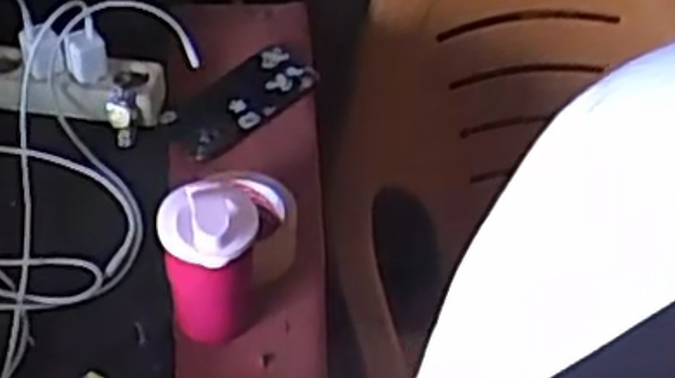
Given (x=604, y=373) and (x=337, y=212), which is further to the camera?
(x=337, y=212)

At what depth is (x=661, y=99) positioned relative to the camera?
0.303m

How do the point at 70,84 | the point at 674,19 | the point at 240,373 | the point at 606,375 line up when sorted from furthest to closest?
the point at 674,19, the point at 70,84, the point at 240,373, the point at 606,375

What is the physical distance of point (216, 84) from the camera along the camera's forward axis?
1.085 m

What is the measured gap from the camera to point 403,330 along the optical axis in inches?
53.17

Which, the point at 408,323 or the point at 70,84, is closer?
the point at 70,84

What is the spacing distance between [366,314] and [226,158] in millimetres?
386

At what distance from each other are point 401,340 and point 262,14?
45.7 centimetres

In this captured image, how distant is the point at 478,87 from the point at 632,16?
0.224 m

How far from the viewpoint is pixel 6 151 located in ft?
3.187

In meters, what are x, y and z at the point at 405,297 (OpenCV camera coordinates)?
(0.086, 0.138, 1.356)

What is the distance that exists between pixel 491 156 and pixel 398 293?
21.2cm

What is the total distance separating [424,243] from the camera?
1360 mm

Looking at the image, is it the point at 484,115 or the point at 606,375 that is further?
the point at 484,115

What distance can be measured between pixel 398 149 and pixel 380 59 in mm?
118

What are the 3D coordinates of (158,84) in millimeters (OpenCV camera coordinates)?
(-178, -105, 1059)

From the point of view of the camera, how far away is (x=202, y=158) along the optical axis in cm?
102.4

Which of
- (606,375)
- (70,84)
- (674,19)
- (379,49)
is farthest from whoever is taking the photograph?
(674,19)

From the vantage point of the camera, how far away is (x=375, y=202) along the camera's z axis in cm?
130.9

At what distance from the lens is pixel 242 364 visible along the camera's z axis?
888 millimetres

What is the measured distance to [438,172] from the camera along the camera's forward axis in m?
1.343

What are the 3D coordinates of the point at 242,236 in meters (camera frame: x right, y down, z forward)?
(-0.072, 0.036, 0.807)

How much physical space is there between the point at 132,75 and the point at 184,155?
10.4cm
